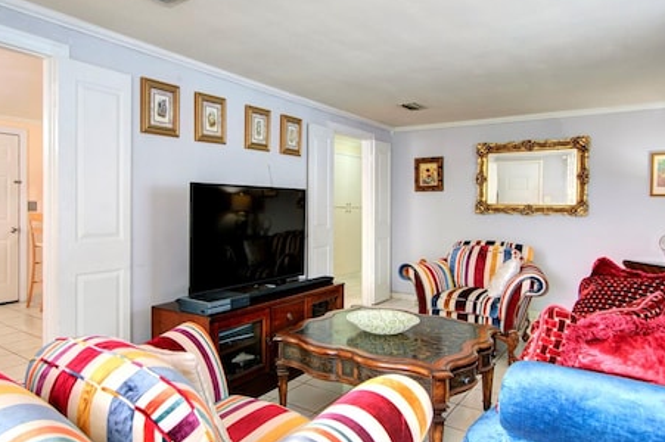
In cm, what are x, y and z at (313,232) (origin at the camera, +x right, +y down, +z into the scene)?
(-20, 10, 455)

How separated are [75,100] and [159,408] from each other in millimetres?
2247

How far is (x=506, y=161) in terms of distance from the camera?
17.7 ft

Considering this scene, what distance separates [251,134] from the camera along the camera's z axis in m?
3.80

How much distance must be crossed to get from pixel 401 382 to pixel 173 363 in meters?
0.61

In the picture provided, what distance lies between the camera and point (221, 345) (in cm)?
280

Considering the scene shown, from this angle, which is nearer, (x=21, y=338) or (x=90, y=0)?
(x=90, y=0)

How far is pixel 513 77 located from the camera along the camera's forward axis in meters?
3.78

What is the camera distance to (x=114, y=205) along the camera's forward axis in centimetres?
273

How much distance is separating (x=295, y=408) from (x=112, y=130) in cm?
202

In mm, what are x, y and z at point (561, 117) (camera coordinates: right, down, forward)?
(2390, -1110, 5132)

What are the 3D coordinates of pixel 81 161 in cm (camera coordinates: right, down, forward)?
(-145, -34, 255)

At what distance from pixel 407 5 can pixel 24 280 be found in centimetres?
547

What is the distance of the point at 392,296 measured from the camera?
6.15m

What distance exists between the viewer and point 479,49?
3092mm

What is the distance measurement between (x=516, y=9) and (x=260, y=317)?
231 centimetres

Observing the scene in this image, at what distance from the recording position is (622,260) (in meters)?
4.87

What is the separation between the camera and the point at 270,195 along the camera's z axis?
137 inches

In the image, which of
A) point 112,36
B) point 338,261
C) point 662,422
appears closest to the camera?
point 662,422

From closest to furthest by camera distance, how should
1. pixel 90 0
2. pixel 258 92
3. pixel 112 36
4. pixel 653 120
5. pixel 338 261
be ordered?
pixel 90 0 < pixel 112 36 < pixel 258 92 < pixel 653 120 < pixel 338 261

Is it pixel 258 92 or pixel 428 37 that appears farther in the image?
pixel 258 92

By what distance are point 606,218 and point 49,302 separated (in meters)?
4.97

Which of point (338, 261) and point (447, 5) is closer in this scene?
point (447, 5)
